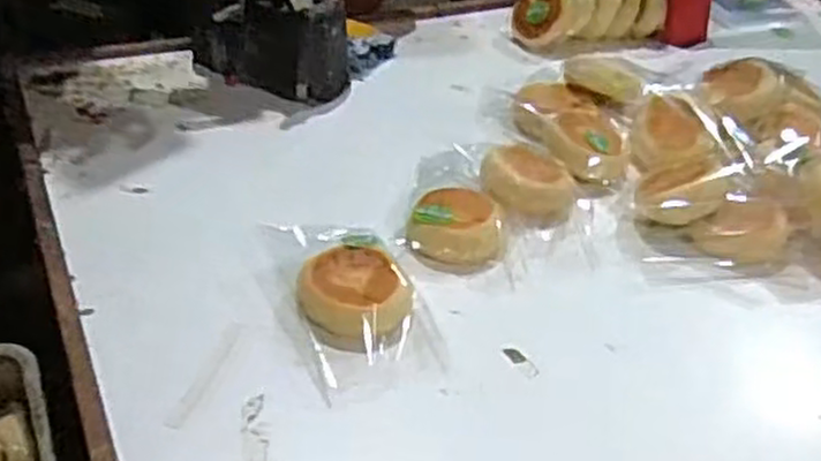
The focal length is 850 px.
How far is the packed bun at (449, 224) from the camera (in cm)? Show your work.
Opposite edges: (405, 230), (504, 230)
Actual span ≈ 9.2 cm
Span in the image = 504 - 405 = 99 px
Distance from the camera = focal length × actual span / span in the image = 850 × 9.2 / 99 = 79.0 cm
